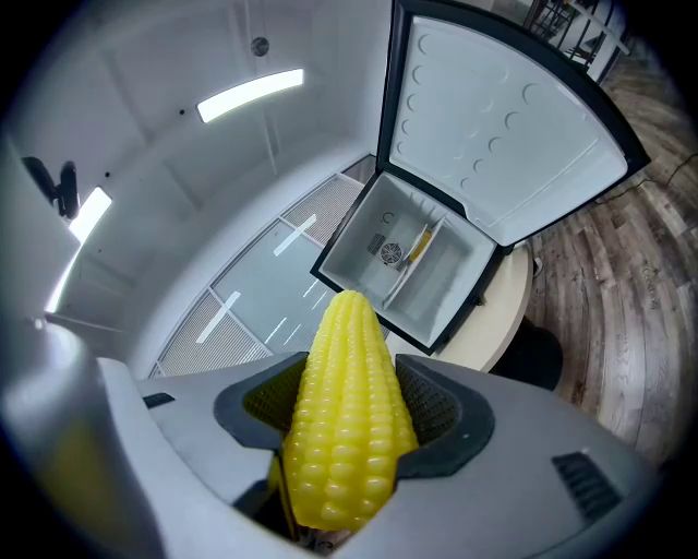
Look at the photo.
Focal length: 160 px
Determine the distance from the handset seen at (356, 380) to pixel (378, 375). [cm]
The camera can't see the handset from here.
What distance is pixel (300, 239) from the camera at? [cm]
approximately 173 cm
